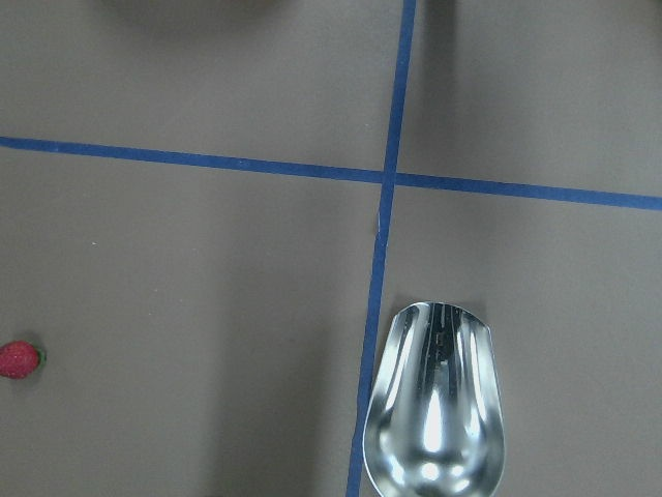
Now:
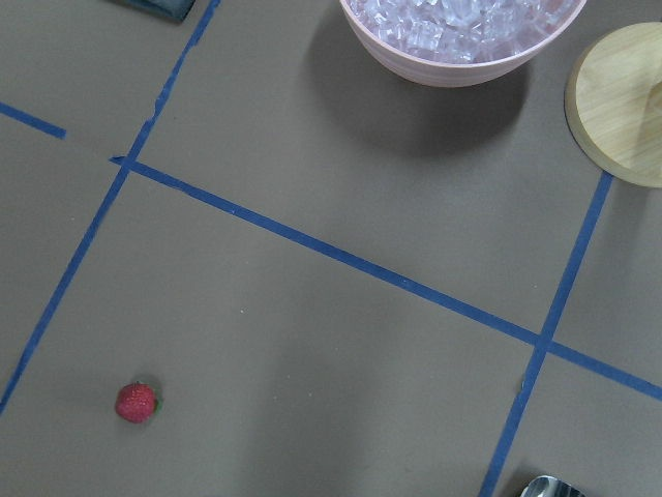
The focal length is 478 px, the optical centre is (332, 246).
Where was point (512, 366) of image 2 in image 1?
[364, 209]
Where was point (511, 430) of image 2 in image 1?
[379, 270]
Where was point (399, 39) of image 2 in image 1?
out of view
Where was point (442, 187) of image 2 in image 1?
[252, 57]
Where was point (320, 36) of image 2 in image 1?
out of view
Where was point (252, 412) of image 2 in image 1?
[133, 334]
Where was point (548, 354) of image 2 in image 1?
[396, 187]
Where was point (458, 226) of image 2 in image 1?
[278, 90]
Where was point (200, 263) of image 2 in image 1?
[41, 210]
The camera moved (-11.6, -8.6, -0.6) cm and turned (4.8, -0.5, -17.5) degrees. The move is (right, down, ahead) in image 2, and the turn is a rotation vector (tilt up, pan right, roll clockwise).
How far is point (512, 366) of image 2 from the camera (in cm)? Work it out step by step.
Match in image 1: (364, 209)
Lens distortion: small
Without the rotation = (364, 209) rotated by (-4.8, 0.5, 17.5) degrees = (372, 260)
Shift in x = 372 - 512 = -140 px
Pixels from centre = 372 - 332 = 40 px
Depth = (focal length * move right - pixels from centre * move ahead) / shift = (478 * (-11.6) - 40 * (-0.6)) / (-140) = (-5544.8 - (-24)) / (-140) = -5520.8 / (-140) = 39.4 cm
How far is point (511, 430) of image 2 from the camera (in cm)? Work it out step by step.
Match in image 1: (379, 270)
Lens distortion: small
Without the rotation = (379, 270) rotated by (-4.8, 0.5, 17.5) degrees = (368, 324)
Shift in x = 368 - 511 = -143 px
Pixels from centre = 368 - 332 = 36 px
Depth = (focal length * move right - pixels from centre * move ahead) / shift = (478 * (-11.6) - 36 * (-0.6)) / (-143) = (-5544.8 - (-21.6)) / (-143) = -5523.2 / (-143) = 38.6 cm
